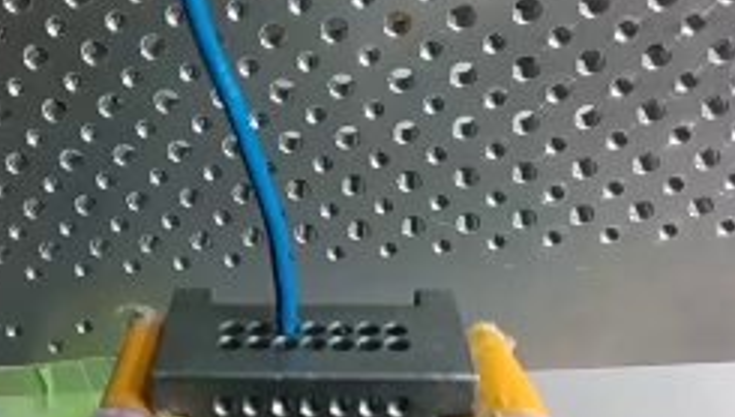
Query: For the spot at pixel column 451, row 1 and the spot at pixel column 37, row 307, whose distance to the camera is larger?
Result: the spot at pixel column 37, row 307
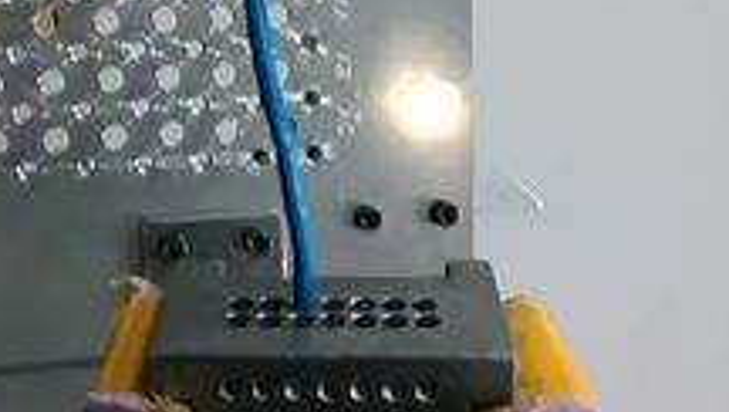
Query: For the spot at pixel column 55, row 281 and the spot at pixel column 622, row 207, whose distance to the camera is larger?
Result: the spot at pixel column 622, row 207
